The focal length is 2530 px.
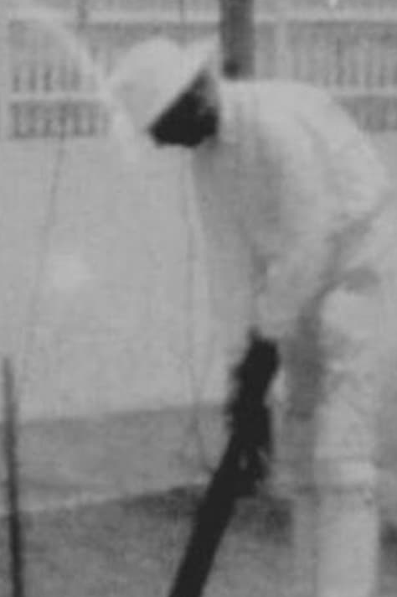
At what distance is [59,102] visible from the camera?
14608 millimetres

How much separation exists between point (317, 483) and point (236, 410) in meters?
0.32

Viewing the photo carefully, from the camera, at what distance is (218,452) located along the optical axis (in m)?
12.5

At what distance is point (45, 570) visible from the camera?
29.8 ft

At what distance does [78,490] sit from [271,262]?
408 centimetres

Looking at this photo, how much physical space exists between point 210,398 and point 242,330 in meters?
6.91

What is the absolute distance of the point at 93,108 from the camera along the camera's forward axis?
14765mm

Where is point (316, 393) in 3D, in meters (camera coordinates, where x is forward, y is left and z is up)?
(7.29, -0.34, -0.27)

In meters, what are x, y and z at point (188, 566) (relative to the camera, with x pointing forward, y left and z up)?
(7.51, 0.03, -0.79)

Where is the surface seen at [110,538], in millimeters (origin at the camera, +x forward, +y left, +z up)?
(9716, 336, -921)

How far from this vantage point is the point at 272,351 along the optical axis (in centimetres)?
730

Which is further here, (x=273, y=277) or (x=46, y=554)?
(x=46, y=554)

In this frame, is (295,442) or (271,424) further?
(271,424)

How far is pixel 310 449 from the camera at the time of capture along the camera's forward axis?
23.8ft

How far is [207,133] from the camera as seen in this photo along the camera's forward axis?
23.4 feet

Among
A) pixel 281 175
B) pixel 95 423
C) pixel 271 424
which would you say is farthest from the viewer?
pixel 95 423

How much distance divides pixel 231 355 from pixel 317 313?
0.53m

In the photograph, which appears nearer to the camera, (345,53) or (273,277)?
(273,277)

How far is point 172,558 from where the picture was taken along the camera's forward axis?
939 cm

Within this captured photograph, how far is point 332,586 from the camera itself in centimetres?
714

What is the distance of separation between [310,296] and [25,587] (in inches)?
83.2

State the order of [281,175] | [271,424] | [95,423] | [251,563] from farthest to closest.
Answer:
[95,423] > [271,424] > [251,563] > [281,175]

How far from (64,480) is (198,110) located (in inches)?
179
